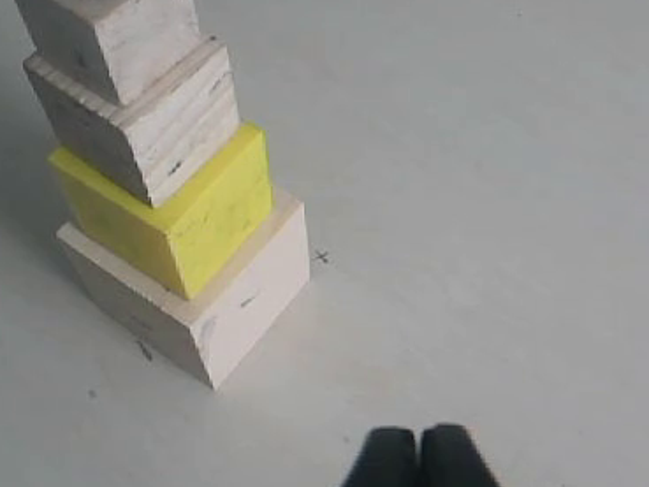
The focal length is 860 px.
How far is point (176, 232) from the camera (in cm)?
33.7
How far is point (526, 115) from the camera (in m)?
0.548
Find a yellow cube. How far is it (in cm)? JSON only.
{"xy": [176, 241], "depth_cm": 34.2}
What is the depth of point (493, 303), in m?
0.482
